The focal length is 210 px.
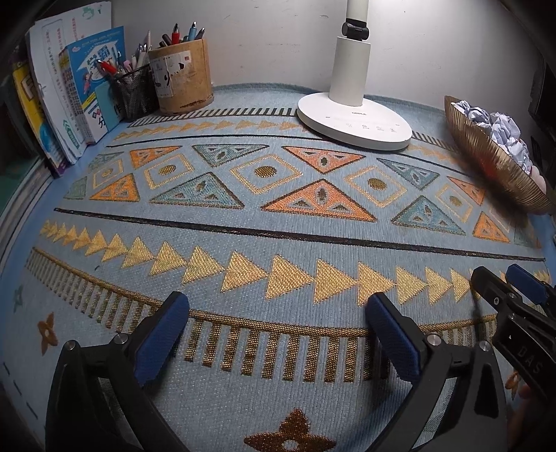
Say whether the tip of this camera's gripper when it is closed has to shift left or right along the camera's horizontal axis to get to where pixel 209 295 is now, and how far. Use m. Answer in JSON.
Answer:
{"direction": "left", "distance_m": 0.038}

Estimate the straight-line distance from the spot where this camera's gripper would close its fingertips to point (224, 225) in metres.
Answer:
0.055

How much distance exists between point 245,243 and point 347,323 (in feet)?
0.261

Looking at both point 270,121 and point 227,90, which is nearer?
point 270,121

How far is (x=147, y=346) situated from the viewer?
0.199 ft

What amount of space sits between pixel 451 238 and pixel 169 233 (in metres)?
0.227

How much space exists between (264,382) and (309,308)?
0.157 ft

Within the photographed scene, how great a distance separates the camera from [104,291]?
0.112 metres

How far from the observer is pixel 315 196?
6.37 inches

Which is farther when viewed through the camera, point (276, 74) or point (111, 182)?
point (276, 74)

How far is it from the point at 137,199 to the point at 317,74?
32.5cm

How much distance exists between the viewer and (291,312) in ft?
0.363

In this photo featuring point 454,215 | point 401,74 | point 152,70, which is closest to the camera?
point 454,215

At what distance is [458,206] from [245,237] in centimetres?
21.3

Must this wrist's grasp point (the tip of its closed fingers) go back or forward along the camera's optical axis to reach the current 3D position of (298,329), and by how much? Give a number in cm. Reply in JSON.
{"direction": "back", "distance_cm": 2.6}

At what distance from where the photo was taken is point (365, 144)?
197 millimetres

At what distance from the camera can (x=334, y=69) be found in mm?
218

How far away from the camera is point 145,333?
6.5 cm

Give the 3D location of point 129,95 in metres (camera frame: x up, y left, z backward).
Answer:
(0.246, 0.264, -0.257)

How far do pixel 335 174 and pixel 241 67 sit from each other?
0.279 meters

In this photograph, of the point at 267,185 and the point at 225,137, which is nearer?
the point at 267,185

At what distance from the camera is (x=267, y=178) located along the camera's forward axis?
0.574 ft

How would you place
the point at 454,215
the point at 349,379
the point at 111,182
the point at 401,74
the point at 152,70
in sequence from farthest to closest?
the point at 401,74, the point at 152,70, the point at 111,182, the point at 454,215, the point at 349,379

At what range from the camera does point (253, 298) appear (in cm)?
11.5

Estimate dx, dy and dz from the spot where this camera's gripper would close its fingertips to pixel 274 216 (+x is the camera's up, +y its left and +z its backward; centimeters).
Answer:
(4.6, 0.1, -2.0)

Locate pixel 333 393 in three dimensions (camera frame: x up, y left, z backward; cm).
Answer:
(-8.1, -2.9, -8.3)

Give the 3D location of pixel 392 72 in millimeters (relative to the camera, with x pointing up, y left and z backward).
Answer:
(268, -195, -243)
